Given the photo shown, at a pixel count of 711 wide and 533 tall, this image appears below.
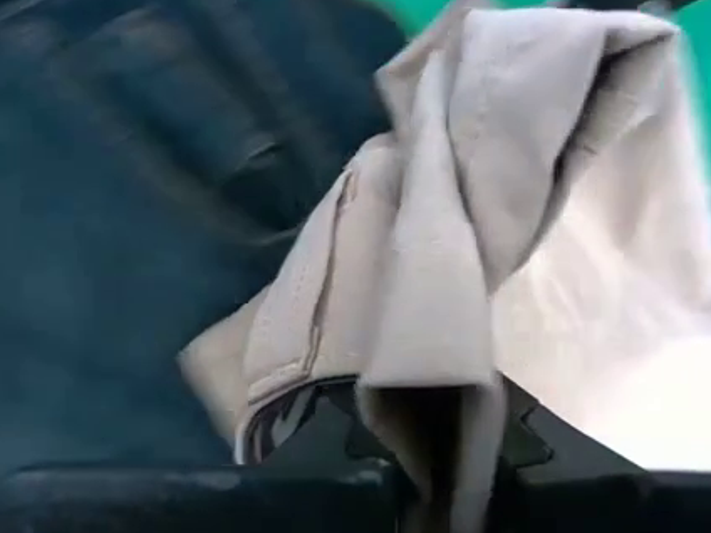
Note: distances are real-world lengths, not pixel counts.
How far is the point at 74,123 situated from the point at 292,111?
8.6cm

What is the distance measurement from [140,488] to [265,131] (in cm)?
20.4

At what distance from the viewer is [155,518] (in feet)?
0.117

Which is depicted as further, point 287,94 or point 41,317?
point 287,94

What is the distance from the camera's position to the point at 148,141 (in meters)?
0.201

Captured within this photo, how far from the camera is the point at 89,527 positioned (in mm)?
36

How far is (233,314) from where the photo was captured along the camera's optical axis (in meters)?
0.194

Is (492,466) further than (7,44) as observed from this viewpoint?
No

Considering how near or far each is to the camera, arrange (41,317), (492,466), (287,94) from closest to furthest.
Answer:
(492,466) < (41,317) < (287,94)

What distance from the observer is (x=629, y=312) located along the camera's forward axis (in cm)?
20.7

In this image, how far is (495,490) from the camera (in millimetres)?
61

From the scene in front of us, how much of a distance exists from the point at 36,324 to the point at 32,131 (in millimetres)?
69

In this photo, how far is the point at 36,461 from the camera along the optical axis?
0.533 ft

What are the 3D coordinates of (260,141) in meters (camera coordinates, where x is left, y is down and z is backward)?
(0.039, -0.051, -0.221)

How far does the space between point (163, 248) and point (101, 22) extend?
0.322 feet

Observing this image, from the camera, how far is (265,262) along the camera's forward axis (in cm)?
20.4

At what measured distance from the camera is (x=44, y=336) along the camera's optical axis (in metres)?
0.171

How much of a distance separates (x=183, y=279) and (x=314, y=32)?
0.129 meters

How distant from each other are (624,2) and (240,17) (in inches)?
6.07

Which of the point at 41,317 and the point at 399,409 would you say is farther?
the point at 41,317

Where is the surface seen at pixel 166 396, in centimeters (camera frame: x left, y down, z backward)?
(6.3, 4.4, -18.1)

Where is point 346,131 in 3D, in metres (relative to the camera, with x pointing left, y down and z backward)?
(0.004, -0.060, -0.241)

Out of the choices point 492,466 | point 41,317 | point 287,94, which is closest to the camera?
point 492,466
